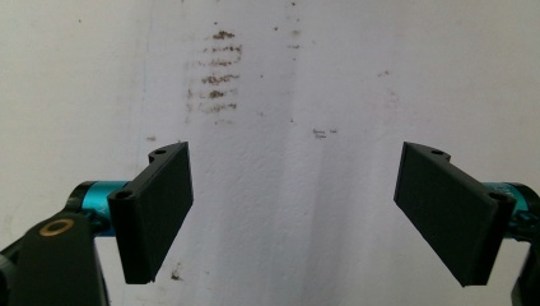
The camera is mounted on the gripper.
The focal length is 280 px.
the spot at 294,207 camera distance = 18.7 cm
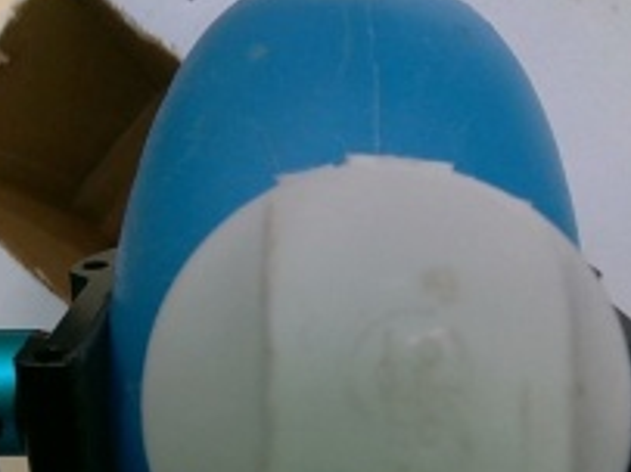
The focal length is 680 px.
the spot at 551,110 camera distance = 40.9 cm
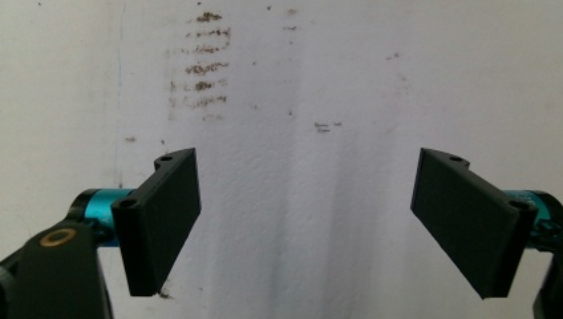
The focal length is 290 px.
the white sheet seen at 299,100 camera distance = 17.5 cm
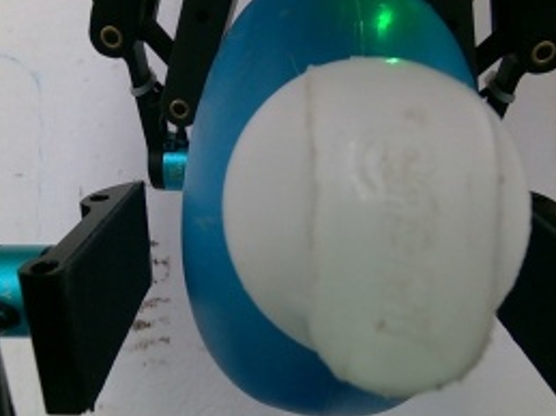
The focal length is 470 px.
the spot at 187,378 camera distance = 25.4 cm
